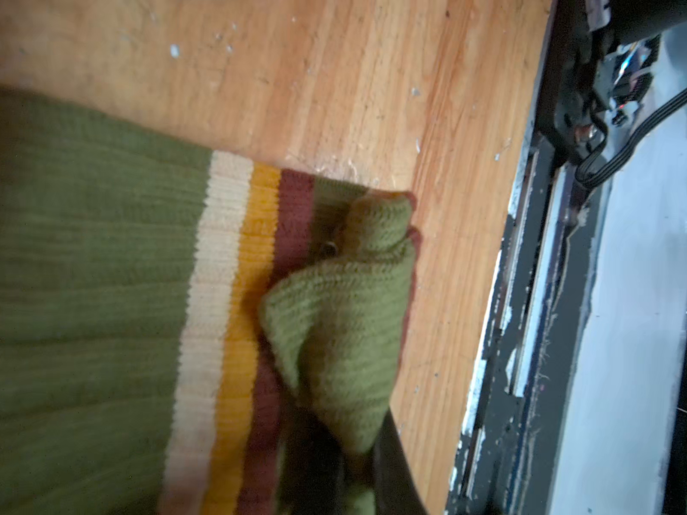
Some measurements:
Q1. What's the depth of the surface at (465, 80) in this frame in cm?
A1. 12.3 cm

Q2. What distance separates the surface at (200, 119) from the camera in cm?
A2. 7.5 cm

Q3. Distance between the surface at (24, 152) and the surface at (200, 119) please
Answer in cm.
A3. 3.3 cm

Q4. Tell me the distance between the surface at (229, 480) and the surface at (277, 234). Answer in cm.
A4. 6.4 cm

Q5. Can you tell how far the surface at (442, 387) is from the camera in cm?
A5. 13.3 cm

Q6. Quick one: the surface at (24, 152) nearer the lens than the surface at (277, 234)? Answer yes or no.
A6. Yes

